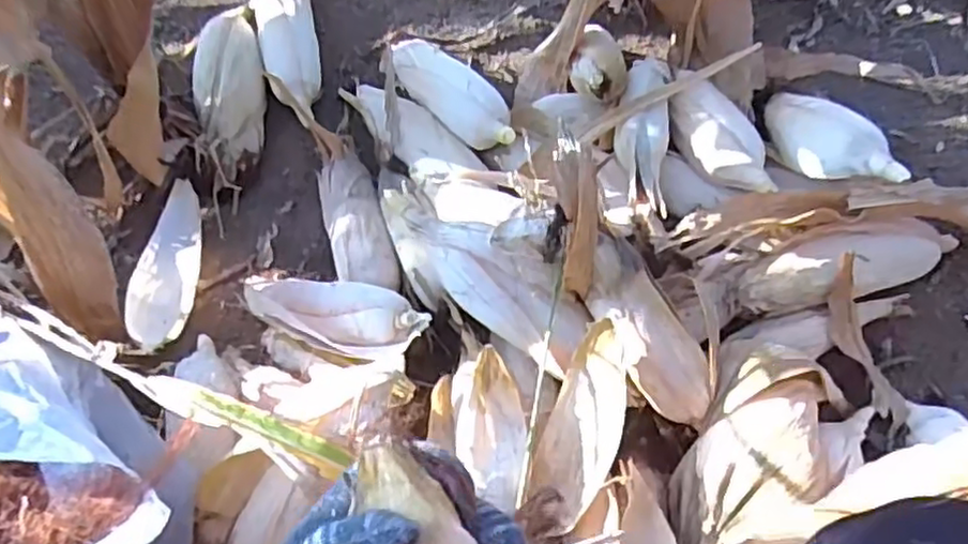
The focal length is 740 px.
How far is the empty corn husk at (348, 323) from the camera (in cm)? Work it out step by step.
Opposite edges: (242, 289), (428, 326)
Actual size ~ 17.9 cm
Apparent size = sqrt((428 - 242)**2 + (326 - 289)**2) = 190 px
Depth = focal length * actual size / apparent size = 740 * 17.9 / 190 = 69.7 cm
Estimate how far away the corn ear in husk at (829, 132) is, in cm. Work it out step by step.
Opposite edges: (775, 150), (909, 170)
Actual size ~ 13.8 cm
Apparent size = sqrt((909 - 775)**2 + (170 - 150)**2) = 135 px
Depth = focal length * actual size / apparent size = 740 * 13.8 / 135 = 75.6 cm
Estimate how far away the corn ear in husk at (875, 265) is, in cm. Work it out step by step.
Opposite edges: (738, 300), (955, 239)
Actual size ~ 21.5 cm
Apparent size = sqrt((955 - 738)**2 + (300 - 239)**2) = 225 px
Depth = focal length * actual size / apparent size = 740 * 21.5 / 225 = 70.7 cm
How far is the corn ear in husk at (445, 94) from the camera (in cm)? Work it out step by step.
Opposite edges: (396, 43), (512, 142)
Actual size ~ 17.4 cm
Apparent size = sqrt((512 - 396)**2 + (142 - 43)**2) = 153 px
Depth = focal length * actual size / apparent size = 740 * 17.4 / 153 = 84.2 cm
